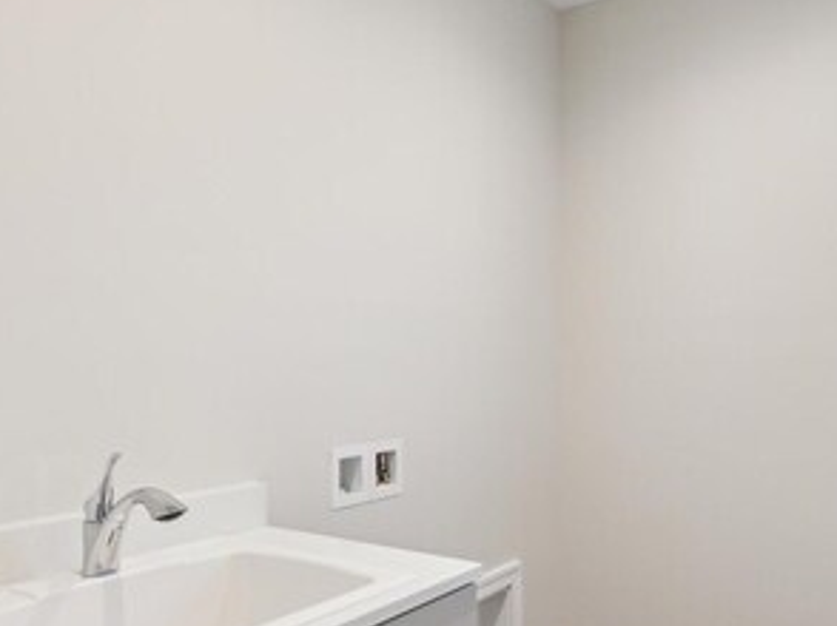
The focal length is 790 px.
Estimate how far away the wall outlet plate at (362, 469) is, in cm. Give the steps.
Edge pixels: (331, 473), (401, 473)
Real span ≈ 18.7 cm
Apparent span = 401 − 331 = 70 px
Distance = focal length × real span ÷ apparent span = 790 × 18.7 ÷ 70 = 211.0 cm
